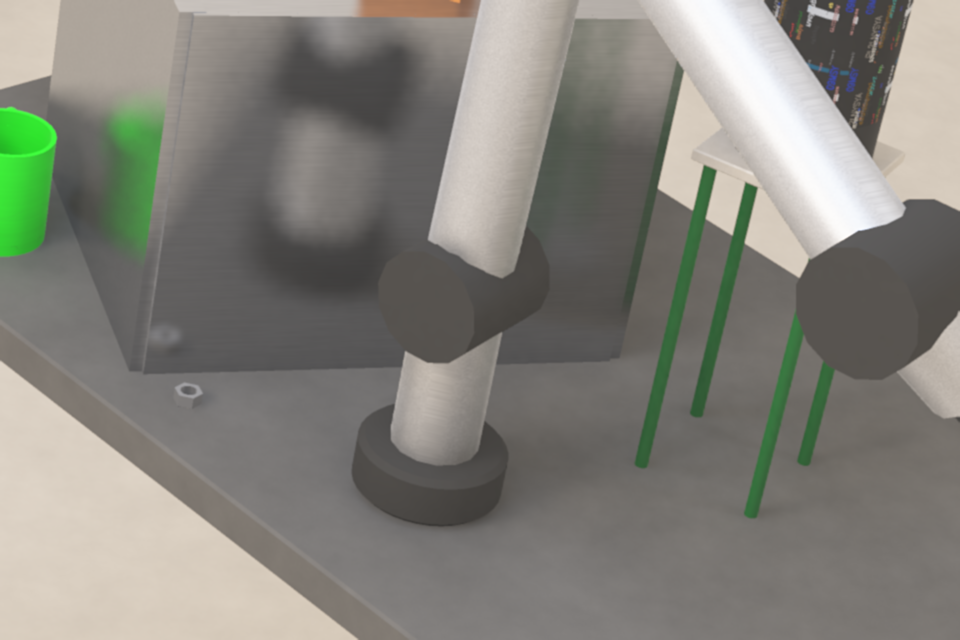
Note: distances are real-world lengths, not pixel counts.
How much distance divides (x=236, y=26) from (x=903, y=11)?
407 mm

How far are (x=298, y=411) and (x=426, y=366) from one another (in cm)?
15.1

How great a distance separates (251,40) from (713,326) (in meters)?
0.374

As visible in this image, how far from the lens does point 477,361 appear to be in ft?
7.067

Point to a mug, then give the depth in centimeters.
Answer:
(24, 180), 235.2 centimeters

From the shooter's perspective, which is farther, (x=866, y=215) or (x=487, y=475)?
(x=487, y=475)

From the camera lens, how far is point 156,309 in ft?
7.414

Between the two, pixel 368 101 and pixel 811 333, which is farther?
pixel 368 101

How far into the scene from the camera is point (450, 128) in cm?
225.1

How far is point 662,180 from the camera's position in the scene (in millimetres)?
4320

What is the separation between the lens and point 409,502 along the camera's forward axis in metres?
2.182

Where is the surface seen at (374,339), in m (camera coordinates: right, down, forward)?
(-0.070, 0.013, 2.325)

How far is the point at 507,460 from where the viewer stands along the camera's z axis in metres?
2.214

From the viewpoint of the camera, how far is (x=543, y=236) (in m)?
2.321

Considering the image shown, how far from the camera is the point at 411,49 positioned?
221.0cm

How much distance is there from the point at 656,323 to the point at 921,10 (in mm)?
2500

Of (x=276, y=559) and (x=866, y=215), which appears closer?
(x=866, y=215)

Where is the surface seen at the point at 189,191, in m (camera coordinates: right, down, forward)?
(-0.183, -0.081, 2.218)
